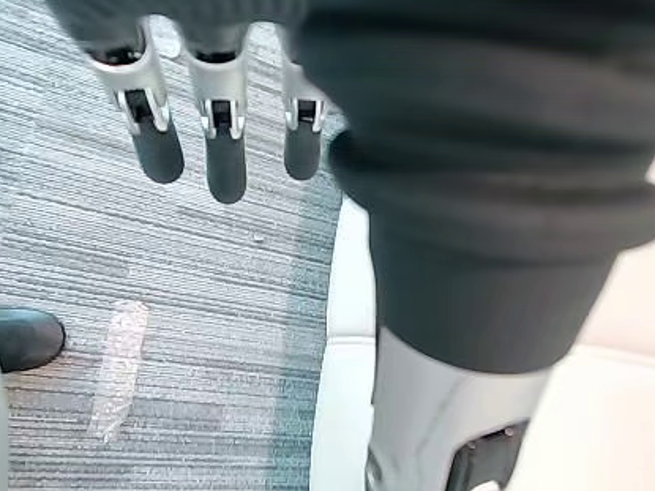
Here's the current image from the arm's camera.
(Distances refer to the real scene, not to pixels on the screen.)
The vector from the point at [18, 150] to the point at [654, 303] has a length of 650 millimeters.
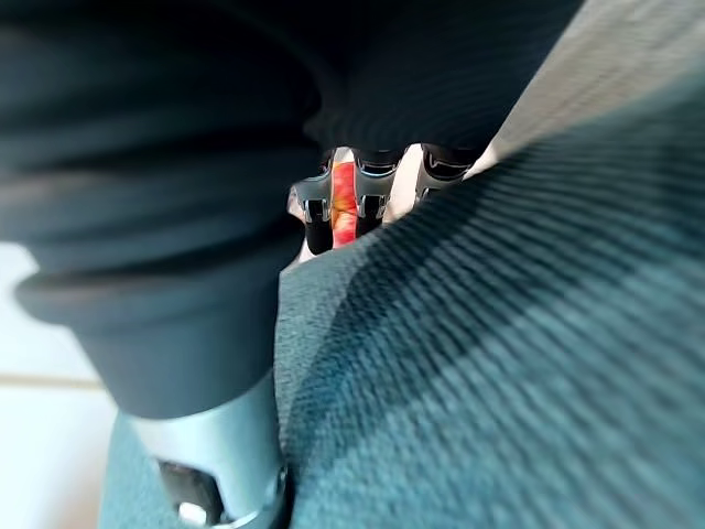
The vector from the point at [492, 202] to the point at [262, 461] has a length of 77 millimeters.
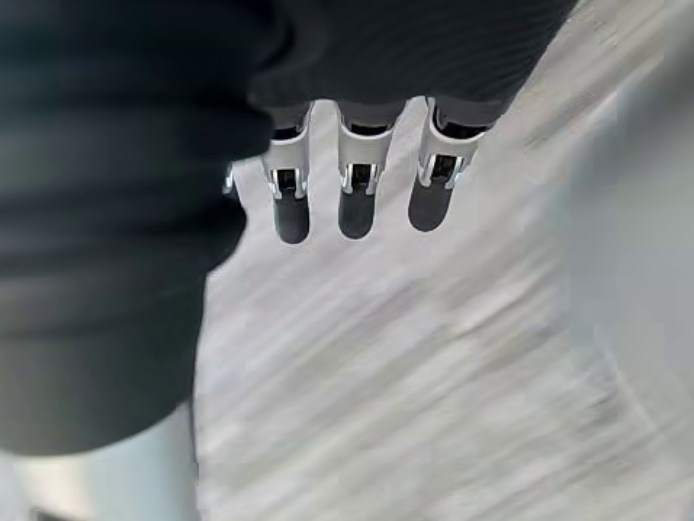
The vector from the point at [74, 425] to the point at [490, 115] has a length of 123 millimeters.
